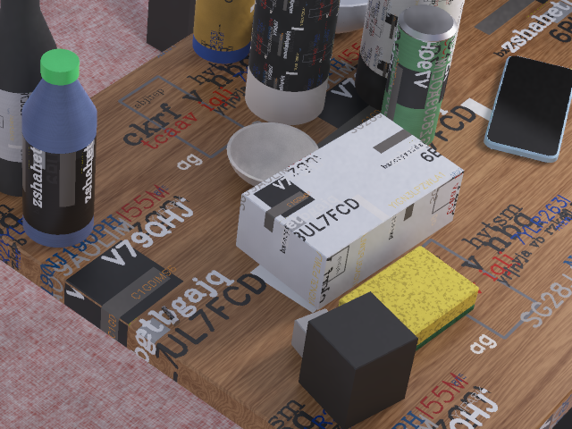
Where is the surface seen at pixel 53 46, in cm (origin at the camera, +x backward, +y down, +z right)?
(-134.7, -13.8, -19.1)

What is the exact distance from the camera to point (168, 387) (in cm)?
250.4

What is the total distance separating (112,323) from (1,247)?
128 mm

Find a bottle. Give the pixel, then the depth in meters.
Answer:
(58,155), 1.312 meters

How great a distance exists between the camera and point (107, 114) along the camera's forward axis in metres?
1.517

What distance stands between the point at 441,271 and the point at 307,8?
0.869ft

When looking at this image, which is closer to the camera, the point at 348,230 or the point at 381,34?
the point at 348,230

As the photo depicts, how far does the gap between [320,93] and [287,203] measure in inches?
7.78

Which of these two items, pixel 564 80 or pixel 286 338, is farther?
pixel 564 80

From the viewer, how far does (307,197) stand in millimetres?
1369

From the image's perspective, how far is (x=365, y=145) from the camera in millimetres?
1427

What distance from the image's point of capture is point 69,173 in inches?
52.30

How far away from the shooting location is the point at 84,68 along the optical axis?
305.8 cm

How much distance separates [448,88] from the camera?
159.9 cm

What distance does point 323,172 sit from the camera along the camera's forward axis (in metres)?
1.395

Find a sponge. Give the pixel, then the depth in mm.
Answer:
[421, 293], 1349 mm

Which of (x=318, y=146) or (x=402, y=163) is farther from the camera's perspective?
(x=318, y=146)

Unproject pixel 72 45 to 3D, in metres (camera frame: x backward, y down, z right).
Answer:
(-3.106, -0.321, -0.404)

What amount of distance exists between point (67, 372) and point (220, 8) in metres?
1.087
